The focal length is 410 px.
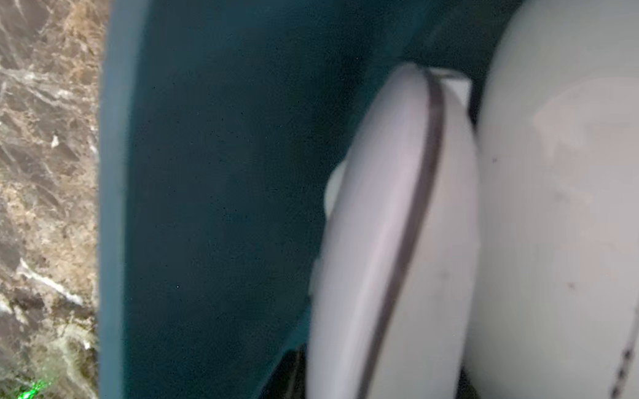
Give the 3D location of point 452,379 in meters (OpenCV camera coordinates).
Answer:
(0.022, 0.027, 0.069)

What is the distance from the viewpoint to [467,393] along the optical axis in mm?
80

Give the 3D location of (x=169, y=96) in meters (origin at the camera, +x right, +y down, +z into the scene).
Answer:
(-0.018, -0.012, 0.053)

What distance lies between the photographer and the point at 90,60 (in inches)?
5.92

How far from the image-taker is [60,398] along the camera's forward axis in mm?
240

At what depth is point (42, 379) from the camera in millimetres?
243

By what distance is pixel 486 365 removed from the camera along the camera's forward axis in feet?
0.249

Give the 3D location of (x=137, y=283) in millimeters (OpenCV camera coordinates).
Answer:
(-25, 11, 65)

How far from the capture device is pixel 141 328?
0.069m

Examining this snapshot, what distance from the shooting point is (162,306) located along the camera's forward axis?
0.071 metres

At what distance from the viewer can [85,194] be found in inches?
6.94

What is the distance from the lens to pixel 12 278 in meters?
0.225
